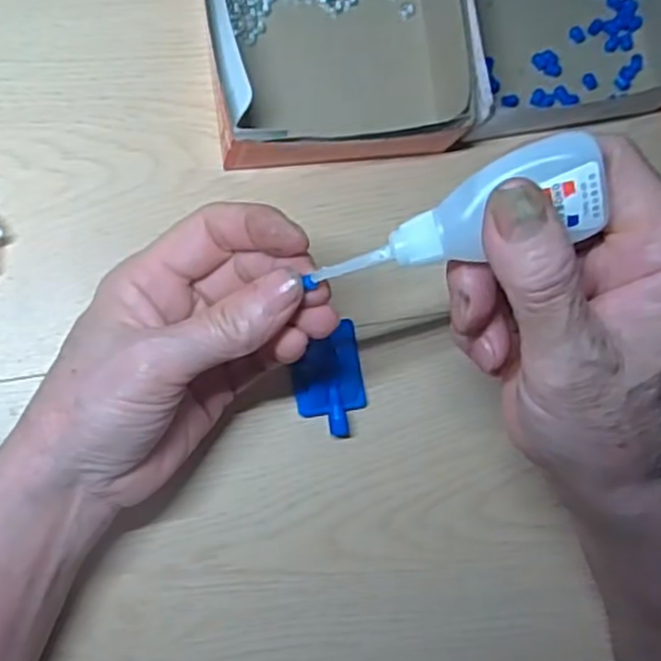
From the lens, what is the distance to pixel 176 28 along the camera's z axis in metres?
0.373

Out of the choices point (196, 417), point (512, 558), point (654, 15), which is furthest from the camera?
point (654, 15)

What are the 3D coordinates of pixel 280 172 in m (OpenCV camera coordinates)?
(-0.027, -0.078, 0.380)

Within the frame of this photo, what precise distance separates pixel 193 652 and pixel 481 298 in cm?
21.6

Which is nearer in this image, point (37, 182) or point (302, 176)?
point (37, 182)

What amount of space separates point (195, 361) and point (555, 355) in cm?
12.2

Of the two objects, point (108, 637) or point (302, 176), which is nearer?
point (108, 637)

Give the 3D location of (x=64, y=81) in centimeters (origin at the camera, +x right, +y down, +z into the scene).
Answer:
(-13.2, -12.1, 35.6)

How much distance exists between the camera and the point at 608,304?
0.260 meters

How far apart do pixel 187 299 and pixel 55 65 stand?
0.152 metres

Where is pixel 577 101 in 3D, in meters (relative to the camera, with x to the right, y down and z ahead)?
(0.124, -0.115, 0.418)

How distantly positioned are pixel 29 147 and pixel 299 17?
15.2 centimetres

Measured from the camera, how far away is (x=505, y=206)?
23.3 centimetres

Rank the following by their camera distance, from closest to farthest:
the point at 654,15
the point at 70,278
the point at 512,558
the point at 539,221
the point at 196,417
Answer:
the point at 539,221, the point at 196,417, the point at 70,278, the point at 512,558, the point at 654,15

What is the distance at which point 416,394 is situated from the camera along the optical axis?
14.79 inches

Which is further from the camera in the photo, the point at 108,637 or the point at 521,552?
the point at 521,552

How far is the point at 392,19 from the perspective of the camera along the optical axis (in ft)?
1.323

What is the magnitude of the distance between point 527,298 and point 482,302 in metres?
0.027

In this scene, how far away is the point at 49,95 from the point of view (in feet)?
1.160

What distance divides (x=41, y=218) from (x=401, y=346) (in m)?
0.189

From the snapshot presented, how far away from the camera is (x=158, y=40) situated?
14.58 inches

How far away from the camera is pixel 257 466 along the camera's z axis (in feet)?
1.156

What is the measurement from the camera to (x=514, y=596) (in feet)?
1.238
